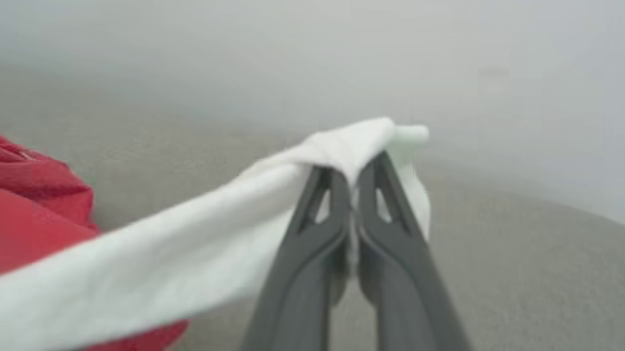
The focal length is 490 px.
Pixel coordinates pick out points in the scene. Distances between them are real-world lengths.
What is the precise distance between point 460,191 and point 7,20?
72.4 cm

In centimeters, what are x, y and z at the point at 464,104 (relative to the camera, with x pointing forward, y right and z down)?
(61.0, 19.7, -9.2)

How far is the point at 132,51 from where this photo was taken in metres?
0.719

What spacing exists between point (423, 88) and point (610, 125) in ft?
0.768

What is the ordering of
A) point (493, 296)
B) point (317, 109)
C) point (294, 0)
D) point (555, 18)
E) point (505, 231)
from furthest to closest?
point (317, 109)
point (294, 0)
point (555, 18)
point (505, 231)
point (493, 296)

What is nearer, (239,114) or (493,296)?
(493,296)

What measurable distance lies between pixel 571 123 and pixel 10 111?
2.155 feet

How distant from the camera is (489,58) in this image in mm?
562

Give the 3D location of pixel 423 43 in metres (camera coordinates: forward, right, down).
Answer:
(0.577, 0.137, -0.163)

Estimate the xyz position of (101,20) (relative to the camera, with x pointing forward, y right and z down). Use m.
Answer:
(0.702, -0.303, -0.224)

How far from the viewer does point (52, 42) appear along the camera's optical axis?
758mm

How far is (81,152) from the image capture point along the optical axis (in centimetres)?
49.6

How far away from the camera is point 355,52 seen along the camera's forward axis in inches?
24.07

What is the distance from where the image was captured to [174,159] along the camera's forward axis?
1.636ft

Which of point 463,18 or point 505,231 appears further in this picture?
point 463,18

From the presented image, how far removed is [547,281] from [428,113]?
286mm

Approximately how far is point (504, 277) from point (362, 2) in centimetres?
35.0

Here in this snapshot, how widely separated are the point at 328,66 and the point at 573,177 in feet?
1.182

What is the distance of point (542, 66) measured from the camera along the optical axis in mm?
548

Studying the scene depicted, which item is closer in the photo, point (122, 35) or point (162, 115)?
point (162, 115)

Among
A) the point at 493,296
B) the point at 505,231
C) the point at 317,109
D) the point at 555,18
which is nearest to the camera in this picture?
the point at 493,296

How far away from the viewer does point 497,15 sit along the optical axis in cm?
52.8

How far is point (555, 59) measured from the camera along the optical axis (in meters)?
0.538
